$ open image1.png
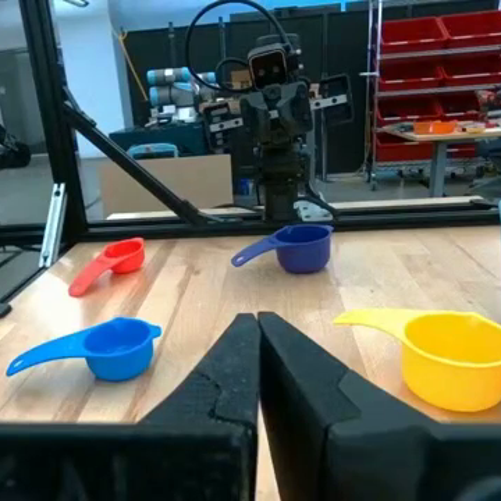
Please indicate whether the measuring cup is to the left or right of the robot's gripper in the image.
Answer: right
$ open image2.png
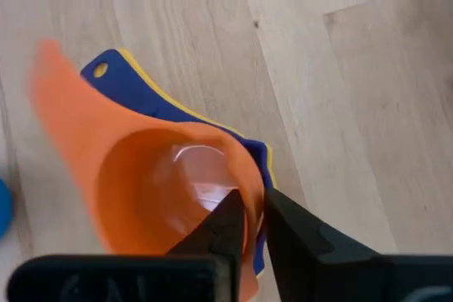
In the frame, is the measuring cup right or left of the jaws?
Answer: left
